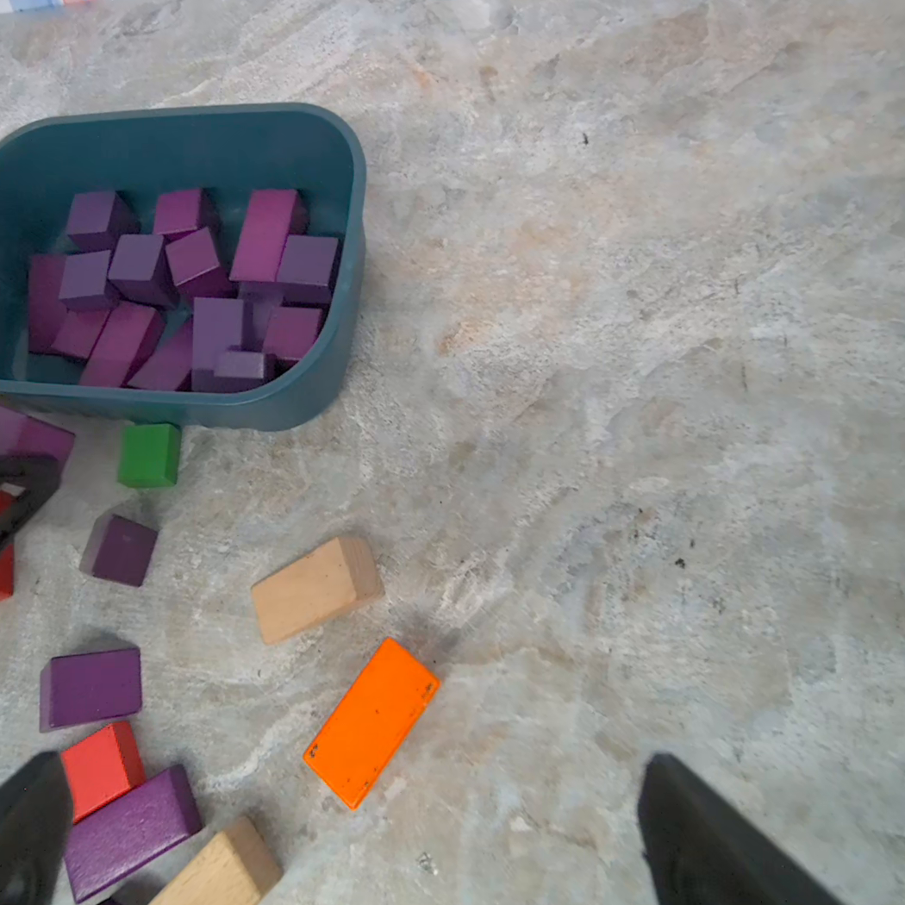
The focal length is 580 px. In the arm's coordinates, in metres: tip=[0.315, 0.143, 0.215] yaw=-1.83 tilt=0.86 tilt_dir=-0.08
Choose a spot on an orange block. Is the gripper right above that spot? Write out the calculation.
Orange block: pixel (349, 753)
Going straight down, the gripper lands at: (450, 732)
Gap right in the image ≈ -0.043 m
Gap up in the image ≈ -0.007 m
Image right, in the arm's axes = (cos(yaw), sin(yaw)) = (cos(-1.83), sin(-1.83)) = (-0.256, -0.967)
Image up, in the arm's axes = (-sin(yaw), cos(yaw)) = (0.967, -0.256)
Move = gap right * image right + gap up * image up = -0.043 * (-0.256, -0.967) + (-0.007) * (0.967, -0.256) = (0.004, 0.043) m
Target = tip + move = (0.315, 0.143) + (0.004, 0.043) = (0.319, 0.186) m
Distance to move = sqrt(0.004^2 + 0.043^2) = 0.043 m
Lined up (within 0.02 m)? 0.043 >= 0.02, so no
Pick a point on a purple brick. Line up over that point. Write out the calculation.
Purple brick: pixel (154, 818)
Going straight down, the gripper lands at: (450, 732)
Gap right in the image ≈ -0.139 m
Gap up in the image ≈ -0.037 m
Image right, in the arm's axes = (cos(yaw), sin(yaw)) = (cos(-1.83), sin(-1.83)) = (-0.256, -0.967)
Image up, in the arm's axes = (-sin(yaw), cos(yaw)) = (0.967, -0.256)
Move = gap right * image right + gap up * image up = -0.139 * (-0.256, -0.967) + (-0.037) * (0.967, -0.256) = (0.000, 0.144) m
Target = tip + move = (0.315, 0.143) + (0.000, 0.144) = (0.315, 0.287) m
Distance to move = sqrt(0.000^2 + 0.144^2) = 0.144 m
Already lined up (within 0.02 m)? 0.144 >= 0.02, so no
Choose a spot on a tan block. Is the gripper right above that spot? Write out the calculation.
Tan block: pixel (327, 585)
Going straight down, the gripper lands at: (450, 732)
Gap right in the image ≈ -0.057 m
Gap up in the image ≈ 0.062 m
Image right, in the arm's axes = (cos(yaw), sin(yaw)) = (cos(-1.83), sin(-1.83)) = (-0.256, -0.967)
Image up, in the arm's axes = (-sin(yaw), cos(yaw)) = (0.967, -0.256)
Move = gap right * image right + gap up * image up = -0.057 * (-0.256, -0.967) + 0.062 * (0.967, -0.256) = (0.075, 0.039) m
Target = tip + move = (0.315, 0.143) + (0.075, 0.039) = (0.390, 0.182) m
Distance to move = sqrt(0.075^2 + 0.039^2) = 0.085 m
Lined up (within 0.02 m)? 0.085 >= 0.02, so no
